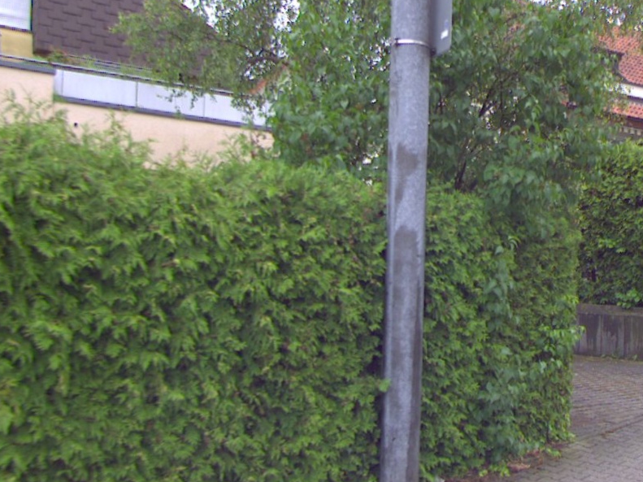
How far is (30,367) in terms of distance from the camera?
3.68 m

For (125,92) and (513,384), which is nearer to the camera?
(513,384)

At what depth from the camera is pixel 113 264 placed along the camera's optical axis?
3.87m

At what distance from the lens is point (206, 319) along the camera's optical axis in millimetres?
4193

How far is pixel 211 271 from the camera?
4.22 meters

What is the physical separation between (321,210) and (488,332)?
1.74m

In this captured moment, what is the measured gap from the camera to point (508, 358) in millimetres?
5798

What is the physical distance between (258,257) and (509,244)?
2291 mm

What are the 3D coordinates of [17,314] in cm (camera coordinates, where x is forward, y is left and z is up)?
(367, 132, -32)

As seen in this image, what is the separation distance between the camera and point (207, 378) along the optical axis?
4148mm

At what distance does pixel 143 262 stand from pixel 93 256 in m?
0.24

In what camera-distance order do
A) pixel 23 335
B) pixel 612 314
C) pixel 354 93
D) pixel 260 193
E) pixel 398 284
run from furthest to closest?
pixel 612 314, pixel 354 93, pixel 398 284, pixel 260 193, pixel 23 335

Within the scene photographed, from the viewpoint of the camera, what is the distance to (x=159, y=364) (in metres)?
4.02

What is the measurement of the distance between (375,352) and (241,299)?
3.46 feet

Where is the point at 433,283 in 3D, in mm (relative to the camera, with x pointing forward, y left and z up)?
(5175, -730, -264)

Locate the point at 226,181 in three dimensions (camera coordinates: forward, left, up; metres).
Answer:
(4.51, 0.51, 0.31)

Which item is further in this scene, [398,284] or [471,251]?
[471,251]

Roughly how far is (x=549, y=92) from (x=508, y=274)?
140cm

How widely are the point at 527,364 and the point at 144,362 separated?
10.5ft

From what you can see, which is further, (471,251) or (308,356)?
(471,251)

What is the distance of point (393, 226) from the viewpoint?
4.90 meters

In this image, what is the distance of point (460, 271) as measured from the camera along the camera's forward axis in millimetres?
5381

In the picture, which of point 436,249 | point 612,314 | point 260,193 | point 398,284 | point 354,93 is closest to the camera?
point 260,193
